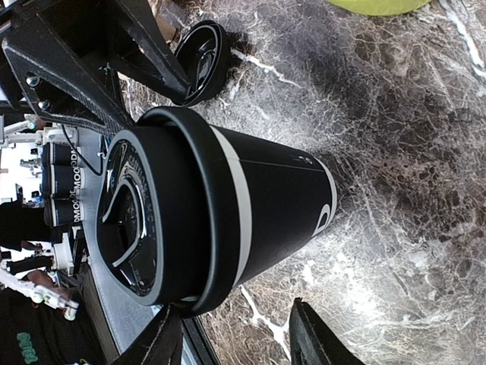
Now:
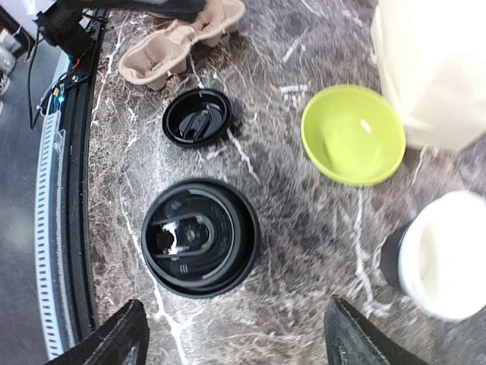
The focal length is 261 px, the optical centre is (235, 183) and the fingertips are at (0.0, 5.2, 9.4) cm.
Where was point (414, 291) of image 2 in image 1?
out of view
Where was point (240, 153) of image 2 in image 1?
[261, 68]
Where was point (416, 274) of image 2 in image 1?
out of view
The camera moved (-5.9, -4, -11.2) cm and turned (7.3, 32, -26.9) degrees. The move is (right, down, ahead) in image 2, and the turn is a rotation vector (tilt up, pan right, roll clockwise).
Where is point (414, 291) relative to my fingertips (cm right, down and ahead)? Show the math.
Match in image 1: out of view, so can't triangulate
Estimated depth ≈ 13.5 cm
Right of the camera ≈ 11.9 cm
Down from the camera ≈ 7.2 cm
From the fingertips = (right, down, depth) - fingertips = (11.9, 7.2, 13.5) - (0.0, 5.2, 9.4) = (11.9, 2.0, 4.1) cm
If I closed now, would that point be between the fingertips? no
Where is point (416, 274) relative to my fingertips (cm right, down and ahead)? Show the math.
Match in image 1: out of view, so can't triangulate
Estimated depth ≈ 13.1 cm
Right of the camera ≈ 11.5 cm
Down from the camera ≈ 5.8 cm
From the fingertips = (right, down, depth) - fingertips = (11.5, 5.8, 13.1) - (0.0, 5.2, 9.4) = (11.5, 0.6, 3.7) cm
If I closed now, would that point be between the fingertips? no
